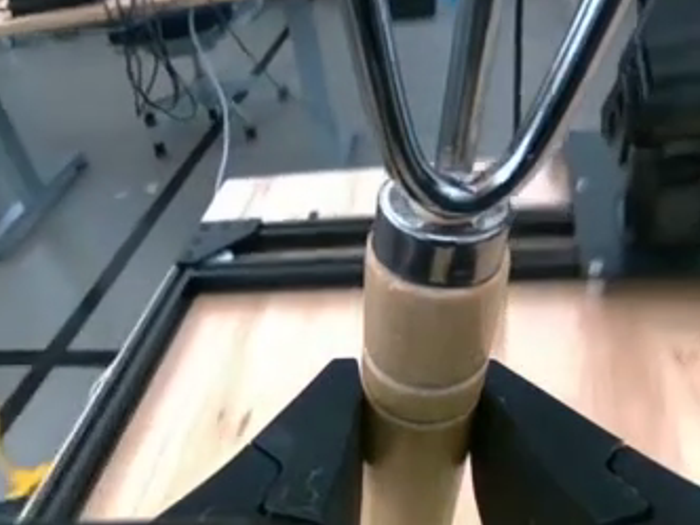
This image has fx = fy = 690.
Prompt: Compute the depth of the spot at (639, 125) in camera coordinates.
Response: About 0.41 meters.

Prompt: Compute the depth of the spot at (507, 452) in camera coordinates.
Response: About 0.08 meters.

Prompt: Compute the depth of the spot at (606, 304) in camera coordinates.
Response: About 0.46 meters.

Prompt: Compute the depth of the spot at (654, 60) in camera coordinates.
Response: About 0.39 meters.

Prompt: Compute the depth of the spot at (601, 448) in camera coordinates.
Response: About 0.07 meters.

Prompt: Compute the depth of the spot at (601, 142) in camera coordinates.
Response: About 0.58 meters.

